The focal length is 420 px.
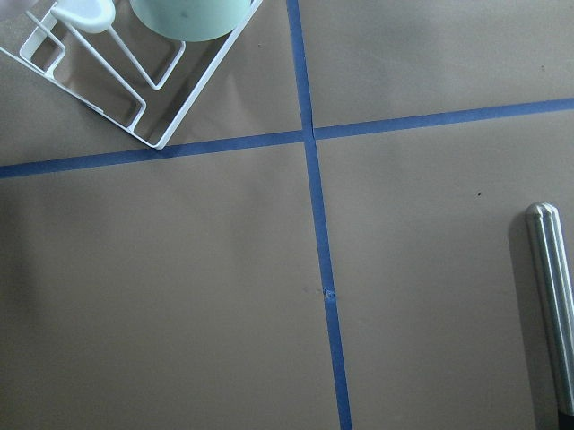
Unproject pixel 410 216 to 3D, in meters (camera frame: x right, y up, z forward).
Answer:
(0.103, 0.001, 0.350)

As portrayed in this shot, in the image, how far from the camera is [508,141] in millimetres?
353

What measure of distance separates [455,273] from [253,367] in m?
0.186

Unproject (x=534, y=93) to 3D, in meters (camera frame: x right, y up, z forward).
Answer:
(0.211, 0.105, 0.354)

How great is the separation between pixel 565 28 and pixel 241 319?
0.370m

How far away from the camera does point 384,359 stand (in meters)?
0.349

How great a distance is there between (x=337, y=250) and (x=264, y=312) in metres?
0.080

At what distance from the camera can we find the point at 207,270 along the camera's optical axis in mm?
343

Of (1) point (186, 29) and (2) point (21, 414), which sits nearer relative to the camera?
(1) point (186, 29)

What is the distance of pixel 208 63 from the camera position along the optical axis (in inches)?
13.47

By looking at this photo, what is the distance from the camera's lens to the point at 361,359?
0.348 metres

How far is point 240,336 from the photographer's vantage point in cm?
34.4

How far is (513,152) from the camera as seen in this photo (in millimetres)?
353

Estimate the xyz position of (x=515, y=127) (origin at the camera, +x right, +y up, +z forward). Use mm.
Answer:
(193, 76, 353)

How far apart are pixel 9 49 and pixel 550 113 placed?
0.452 metres

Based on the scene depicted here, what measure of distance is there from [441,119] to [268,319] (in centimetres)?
22.1

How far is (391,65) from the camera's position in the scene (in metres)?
0.349

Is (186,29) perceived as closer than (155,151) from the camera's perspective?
Yes

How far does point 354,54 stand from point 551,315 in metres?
0.268

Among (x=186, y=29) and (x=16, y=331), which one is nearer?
(x=186, y=29)

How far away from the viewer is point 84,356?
33.9 centimetres
